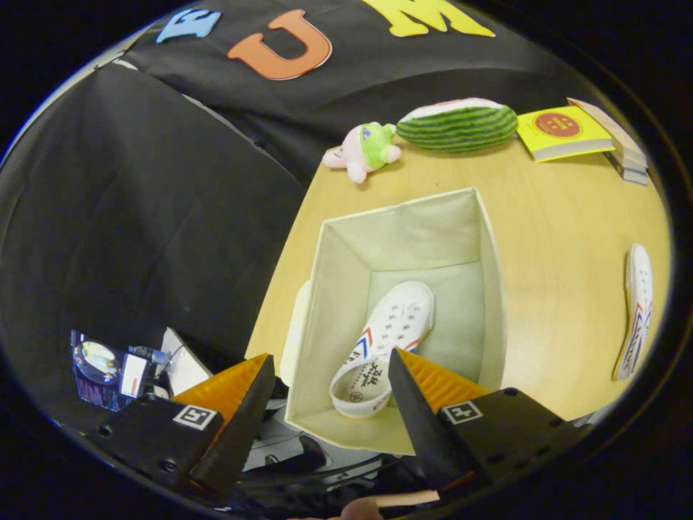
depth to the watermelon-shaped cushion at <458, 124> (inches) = 14.5
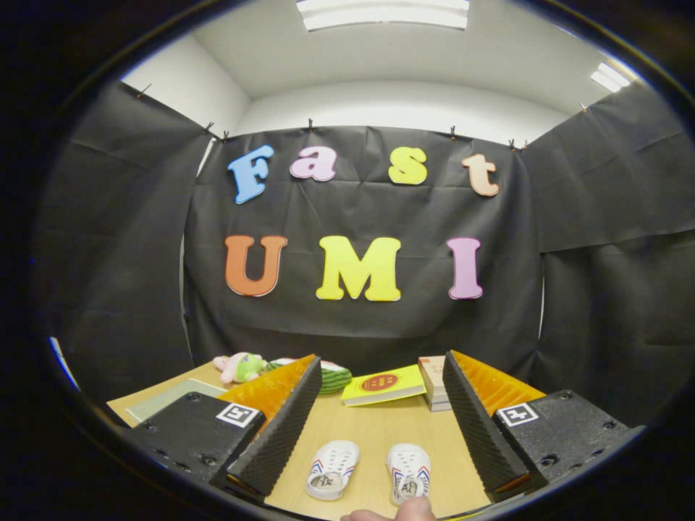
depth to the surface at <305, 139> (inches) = 49.3
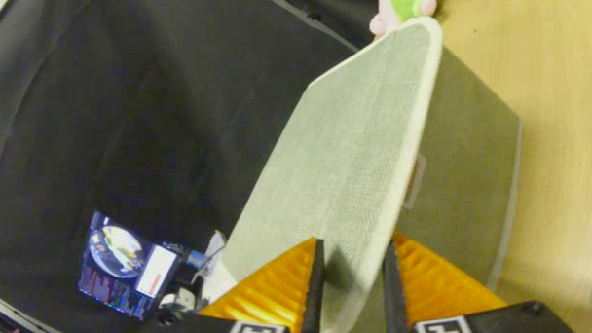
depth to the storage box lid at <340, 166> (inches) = 7.5
